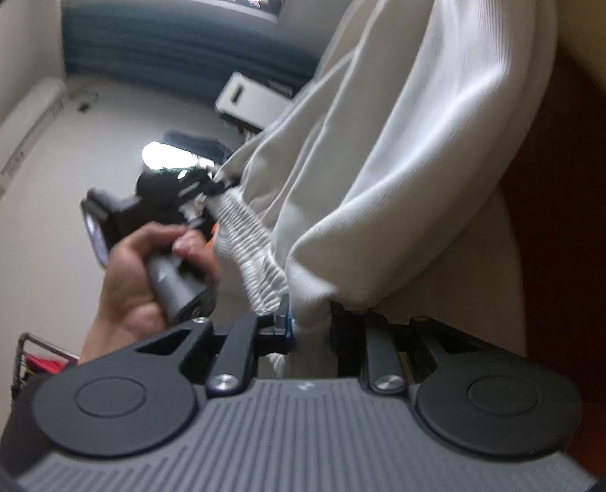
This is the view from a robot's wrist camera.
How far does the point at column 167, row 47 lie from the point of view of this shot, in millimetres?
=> Looks like 1332 millimeters.
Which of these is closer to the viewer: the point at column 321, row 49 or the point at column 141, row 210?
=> Looks like the point at column 141, row 210.
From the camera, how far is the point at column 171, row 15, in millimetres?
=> Close to 1151 millimeters.
